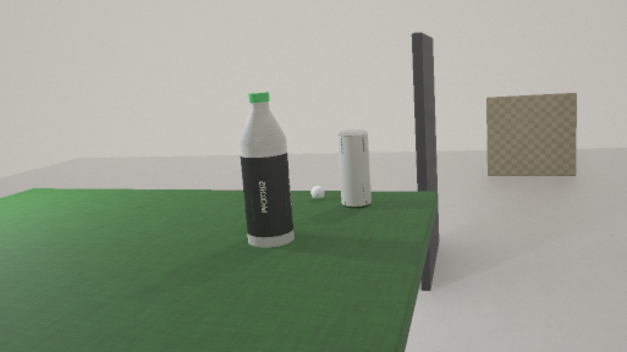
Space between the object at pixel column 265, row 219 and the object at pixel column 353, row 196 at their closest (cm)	15.6
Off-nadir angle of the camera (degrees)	78
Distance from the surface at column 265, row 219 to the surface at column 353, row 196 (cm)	22.2
